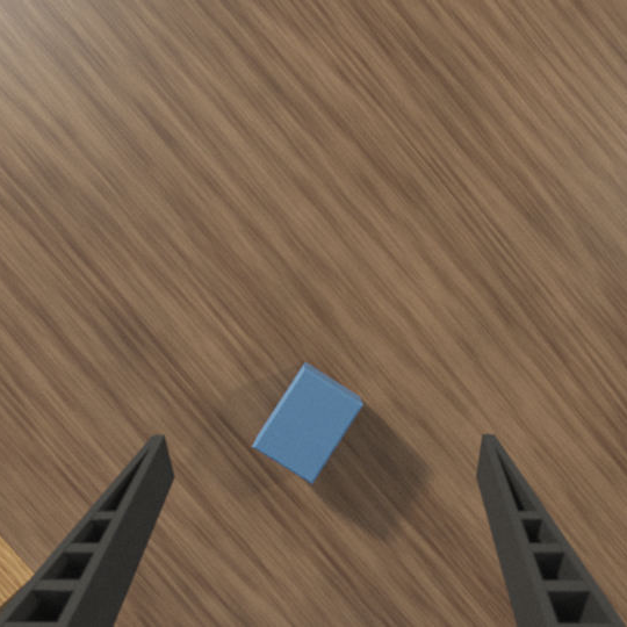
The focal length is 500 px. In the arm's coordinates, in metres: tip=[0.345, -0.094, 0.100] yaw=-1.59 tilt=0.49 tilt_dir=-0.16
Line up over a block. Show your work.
Block: pixel (308, 423)
Going straight down, the gripper lands at: (322, 394)
Offset right in the picture ≈ -0.008 m
Offset up in the picture ≈ -0.015 m
Picture right, in the arm's axes = (cos(yaw), sin(yaw)) = (cos(-1.59), sin(-1.59)) = (-0.019, -1.000)
Picture up, in the arm's axes = (-sin(yaw), cos(yaw)) = (1.000, -0.019)
Move = offset right × picture right + offset up × picture up = -0.008 × (-0.019, -1.000) + (-0.015) × (1.000, -0.019) = (-0.015, 0.008) m
New position = tip + move = (0.345, -0.094) + (-0.015, 0.008) = (0.330, -0.086) m
Length of the move = √((-0.015)² + 0.008²) = 0.017 m
Lined up already (within 0.02 m)? 0.017 < 0.02, so yes
